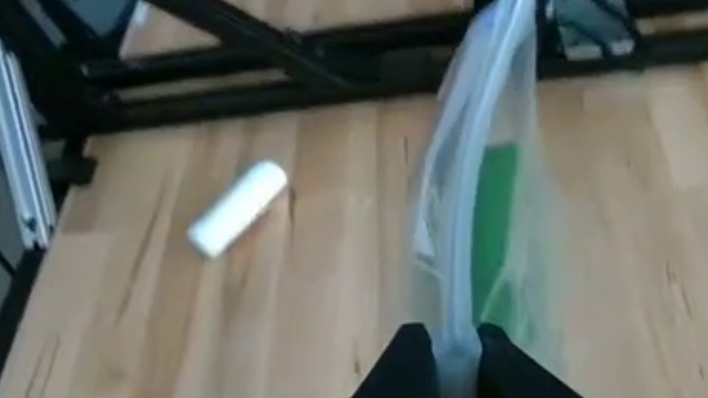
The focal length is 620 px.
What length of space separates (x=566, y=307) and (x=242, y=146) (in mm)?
274

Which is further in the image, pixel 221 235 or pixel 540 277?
pixel 221 235

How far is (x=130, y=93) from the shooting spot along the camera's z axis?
55.1cm

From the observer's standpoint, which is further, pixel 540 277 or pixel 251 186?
pixel 251 186

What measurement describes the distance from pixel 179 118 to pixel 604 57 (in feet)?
1.095

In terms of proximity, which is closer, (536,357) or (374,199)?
(536,357)

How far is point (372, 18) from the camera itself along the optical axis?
544mm

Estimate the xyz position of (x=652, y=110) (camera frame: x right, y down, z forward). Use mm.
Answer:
(210, -62, 424)

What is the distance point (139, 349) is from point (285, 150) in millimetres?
178

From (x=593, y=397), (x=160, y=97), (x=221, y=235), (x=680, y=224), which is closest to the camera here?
(x=593, y=397)

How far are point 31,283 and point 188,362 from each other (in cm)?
15.2

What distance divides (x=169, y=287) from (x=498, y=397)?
381 mm

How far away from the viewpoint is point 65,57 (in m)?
0.492

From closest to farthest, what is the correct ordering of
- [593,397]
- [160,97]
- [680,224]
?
[593,397] → [680,224] → [160,97]

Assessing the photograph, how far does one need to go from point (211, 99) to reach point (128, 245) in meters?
0.136

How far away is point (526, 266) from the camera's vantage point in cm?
37.4

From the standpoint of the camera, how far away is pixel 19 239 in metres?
0.488

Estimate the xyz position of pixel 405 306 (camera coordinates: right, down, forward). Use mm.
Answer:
(32, 67, 376)

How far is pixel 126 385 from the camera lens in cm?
38.6

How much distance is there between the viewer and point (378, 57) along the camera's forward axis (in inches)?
19.31

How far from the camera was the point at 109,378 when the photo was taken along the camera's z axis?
39.3cm

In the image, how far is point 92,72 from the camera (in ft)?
1.801

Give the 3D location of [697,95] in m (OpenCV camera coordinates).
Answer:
(0.243, -0.073, 0.423)
